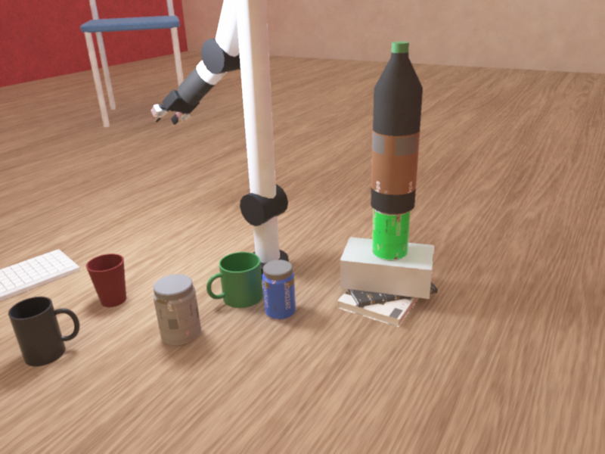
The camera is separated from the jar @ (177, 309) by 94.9 centimetres.
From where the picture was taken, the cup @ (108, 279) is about 107.6 centimetres away.
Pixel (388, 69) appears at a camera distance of 91.0 centimetres.
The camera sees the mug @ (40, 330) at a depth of 92.4 centimetres.
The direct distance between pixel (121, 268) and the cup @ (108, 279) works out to 3.5 centimetres.
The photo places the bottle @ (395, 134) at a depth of 93.2 centimetres.
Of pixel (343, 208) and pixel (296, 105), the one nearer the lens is pixel (343, 208).
